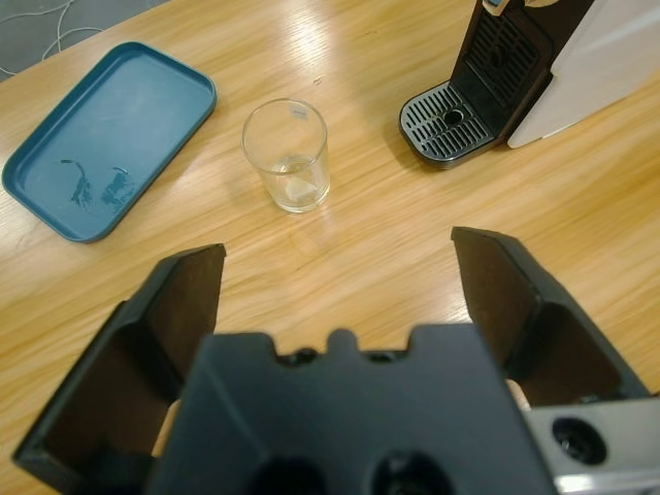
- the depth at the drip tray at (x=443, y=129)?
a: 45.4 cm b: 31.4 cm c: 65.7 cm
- b
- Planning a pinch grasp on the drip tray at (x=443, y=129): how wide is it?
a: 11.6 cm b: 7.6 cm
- b
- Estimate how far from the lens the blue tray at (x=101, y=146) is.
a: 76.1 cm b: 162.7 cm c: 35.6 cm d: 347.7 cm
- c
